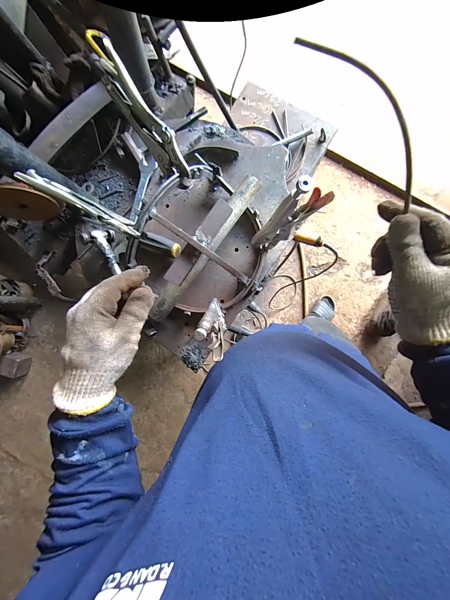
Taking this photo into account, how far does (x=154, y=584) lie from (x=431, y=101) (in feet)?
7.386

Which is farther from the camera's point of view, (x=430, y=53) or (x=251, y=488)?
(x=430, y=53)

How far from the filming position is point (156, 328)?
0.457 m

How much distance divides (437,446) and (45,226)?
714 millimetres

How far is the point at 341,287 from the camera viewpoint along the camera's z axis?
1.225 metres

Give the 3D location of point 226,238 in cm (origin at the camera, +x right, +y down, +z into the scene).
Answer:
(0.4, -11.2, 46.4)

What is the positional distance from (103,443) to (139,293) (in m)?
0.169

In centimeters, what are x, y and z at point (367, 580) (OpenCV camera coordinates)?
(7.2, 14.3, 12.9)

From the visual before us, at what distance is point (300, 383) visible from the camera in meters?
0.257

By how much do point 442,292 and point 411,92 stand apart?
2041 millimetres

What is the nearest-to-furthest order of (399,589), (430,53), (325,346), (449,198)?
(399,589), (325,346), (449,198), (430,53)

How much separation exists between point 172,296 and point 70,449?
242 millimetres

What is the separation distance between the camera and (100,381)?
0.876ft

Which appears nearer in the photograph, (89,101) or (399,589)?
(399,589)

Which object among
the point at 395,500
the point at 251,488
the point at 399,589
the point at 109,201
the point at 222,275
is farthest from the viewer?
the point at 109,201

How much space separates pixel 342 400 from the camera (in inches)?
9.02

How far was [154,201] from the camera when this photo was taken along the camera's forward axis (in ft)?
1.193

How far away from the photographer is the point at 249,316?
4.180 feet

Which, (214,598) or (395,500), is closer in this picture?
(214,598)

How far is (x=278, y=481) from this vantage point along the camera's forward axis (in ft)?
0.605

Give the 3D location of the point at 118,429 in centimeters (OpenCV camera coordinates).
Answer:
(-12.2, 14.8, 29.0)

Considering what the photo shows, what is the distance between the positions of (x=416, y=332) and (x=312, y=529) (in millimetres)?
210

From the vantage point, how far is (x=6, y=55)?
460 millimetres
